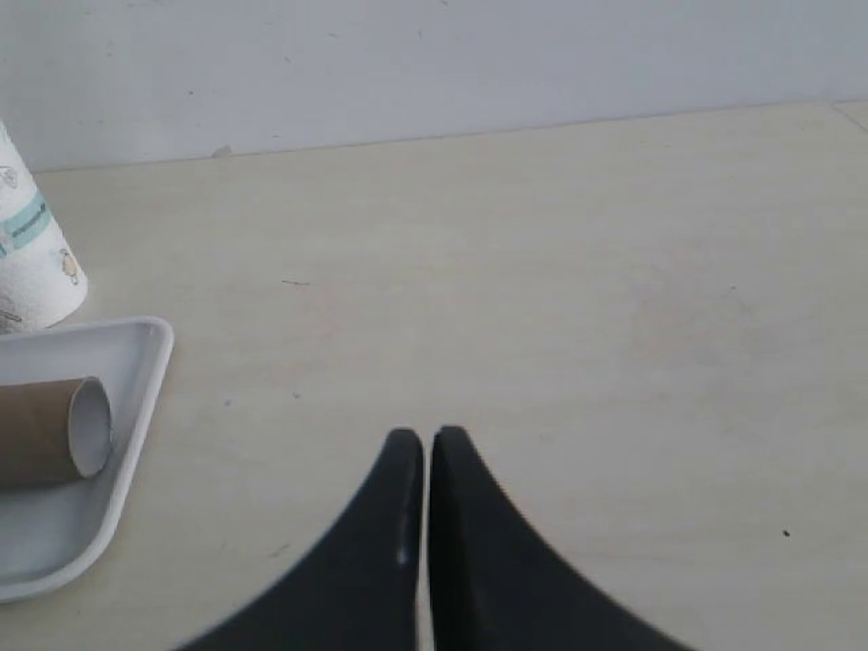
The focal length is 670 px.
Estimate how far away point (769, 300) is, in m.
0.405
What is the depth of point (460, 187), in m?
0.566
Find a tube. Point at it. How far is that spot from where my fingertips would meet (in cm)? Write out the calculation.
Where the fingertips would meet: at (429, 475), depth ~ 12.0 cm
Tube: at (53, 431), depth ~ 32.0 cm
Ahead = object depth - fingertip depth = 32.0 - 12.0 = 20.0 cm
Right of the fingertips ~ -17.9 cm
Down from the fingertips ~ 3.2 cm
Straight-line distance = sqrt(ahead**2 + right**2 + down**2) = sqrt(20.0**2 + (-17.9)**2 + 3.2**2) = 27.0 cm
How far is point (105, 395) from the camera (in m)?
0.361
